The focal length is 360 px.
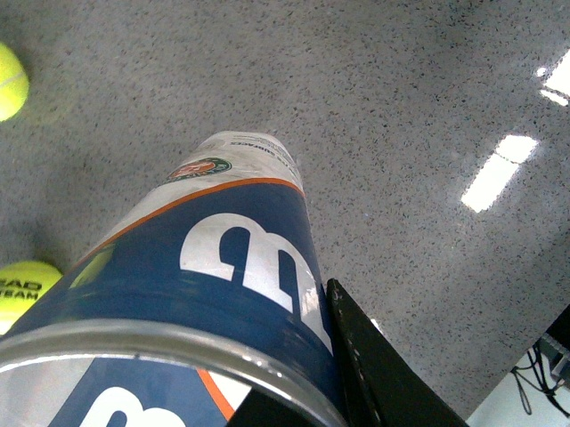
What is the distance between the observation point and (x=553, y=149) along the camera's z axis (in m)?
0.305

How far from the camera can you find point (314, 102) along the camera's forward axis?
30.2 cm

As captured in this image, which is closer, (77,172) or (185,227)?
(185,227)

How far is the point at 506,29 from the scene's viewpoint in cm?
28.6

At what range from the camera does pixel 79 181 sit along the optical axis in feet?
1.070

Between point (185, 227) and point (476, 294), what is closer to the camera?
point (185, 227)

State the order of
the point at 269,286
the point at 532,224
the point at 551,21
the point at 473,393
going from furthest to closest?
the point at 473,393 > the point at 532,224 > the point at 551,21 > the point at 269,286

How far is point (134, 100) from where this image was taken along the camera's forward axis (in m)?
0.308

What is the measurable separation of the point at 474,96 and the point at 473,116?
16 mm

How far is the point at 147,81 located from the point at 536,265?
389 mm

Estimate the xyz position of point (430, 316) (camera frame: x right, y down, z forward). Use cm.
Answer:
(14.1, 9.5, 34.3)

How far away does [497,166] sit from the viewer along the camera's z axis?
12.20 inches

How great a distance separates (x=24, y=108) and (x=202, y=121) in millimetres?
161

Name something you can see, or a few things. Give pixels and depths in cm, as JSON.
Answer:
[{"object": "can", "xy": [223, 258], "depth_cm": 6.9}]

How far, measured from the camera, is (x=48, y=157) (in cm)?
32.3

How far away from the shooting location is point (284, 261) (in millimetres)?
79

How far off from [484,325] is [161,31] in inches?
15.65

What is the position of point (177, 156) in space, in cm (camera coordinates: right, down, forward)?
(-9.6, -5.6, 31.7)
